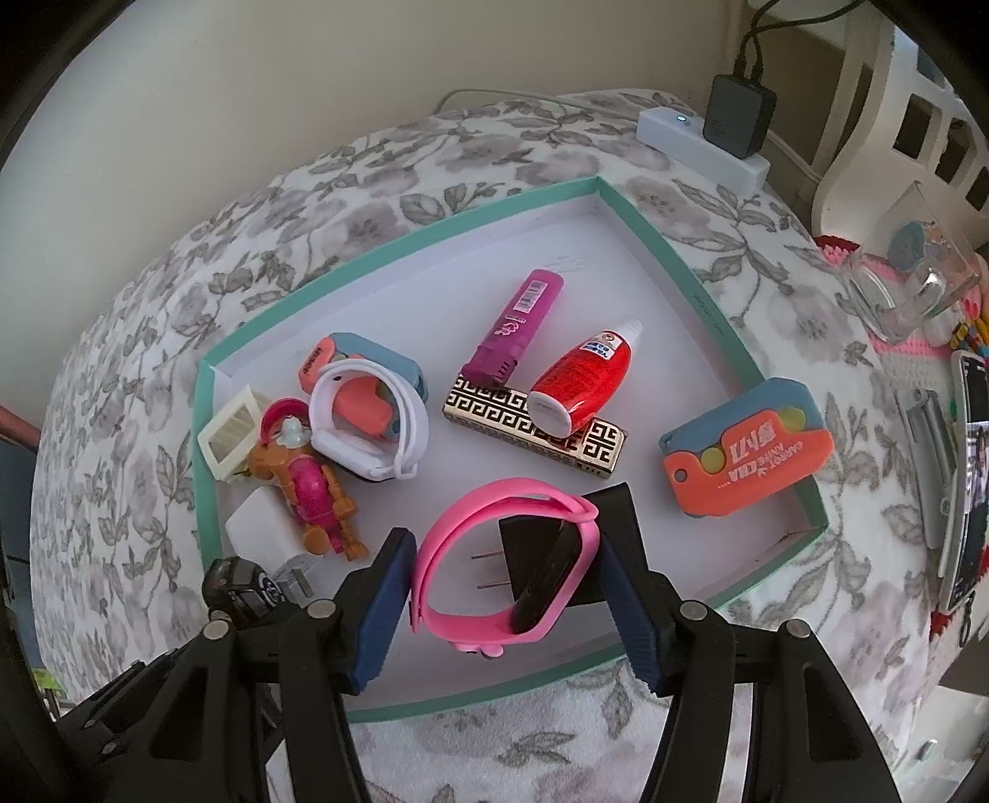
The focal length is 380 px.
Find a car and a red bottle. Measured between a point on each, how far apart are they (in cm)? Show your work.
Car: pixel (245, 587), depth: about 12.0 cm
Red bottle: pixel (578, 383), depth: about 14.2 cm
Difference across the image: about 15.6 cm
Depth difference = 14.2 - 12.0 = 2.2 cm
Straight-line distance = sqrt(difference across the image^2 + depth difference^2) = sqrt(15.6^2 + 2.2^2) = 15.8 cm
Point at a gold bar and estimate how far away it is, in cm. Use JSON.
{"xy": [538, 427], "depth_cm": 15.1}
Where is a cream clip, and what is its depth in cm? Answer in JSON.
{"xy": [232, 436], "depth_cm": 17.6}
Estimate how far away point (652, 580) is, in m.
0.084
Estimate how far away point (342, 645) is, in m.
0.067
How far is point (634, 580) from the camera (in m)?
0.084
